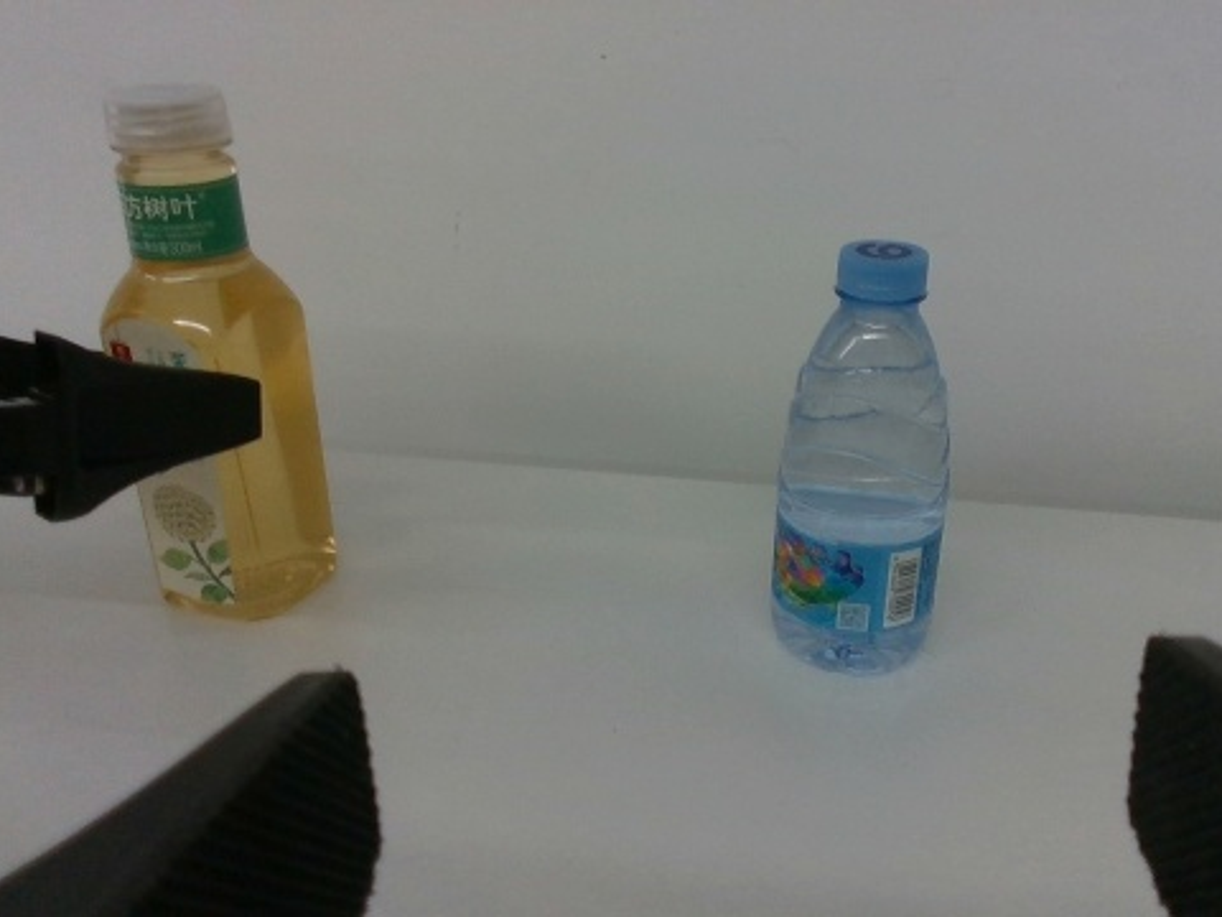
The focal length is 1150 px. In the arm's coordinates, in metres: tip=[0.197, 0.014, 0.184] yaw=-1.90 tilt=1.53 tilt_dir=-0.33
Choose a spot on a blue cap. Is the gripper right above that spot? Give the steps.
Blue cap: at (879, 266)
Where the gripper would land: below the picture
Error right in the picture: about 0.057 m
Error up in the picture: about 0.323 m
Picture right, in the arm's axes = (cos(yaw), sin(yaw)) = (cos(-1.90), sin(-1.90)) = (-0.323, -0.946)
Picture up, in the arm's axes = (-sin(yaw), cos(yaw)) = (0.946, -0.323)
Move = error right * picture right + error up * picture up = 0.057 * (-0.323, -0.946) + 0.323 * (0.946, -0.323) = (0.287, -0.158) m
Target = tip + move = (0.197, 0.014) + (0.287, -0.158) = (0.484, -0.144) m
Distance to move = sqrt(0.287^2 + (-0.158)^2) = 0.328 m
Lined up (within 0.02 m)? 0.328 >= 0.02, so no
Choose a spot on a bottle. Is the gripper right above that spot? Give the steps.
Bottle: at (861, 487)
Where the gripper would land: below the picture
Error right in the picture: about 0.057 m
Error up in the picture: about 0.305 m
Picture right, in the arm's axes = (cos(yaw), sin(yaw)) = (cos(-1.90), sin(-1.90)) = (-0.323, -0.946)
Picture up, in the arm's axes = (-sin(yaw), cos(yaw)) = (0.946, -0.323)
Move = error right * picture right + error up * picture up = 0.057 * (-0.323, -0.946) + 0.305 * (0.946, -0.323) = (0.270, -0.152) m
Target = tip + move = (0.197, 0.014) + (0.270, -0.152) = (0.467, -0.138) m
Distance to move = sqrt(0.270^2 + (-0.152)^2) = 0.310 m
Lined up (within 0.02 m)? 0.310 >= 0.02, so no
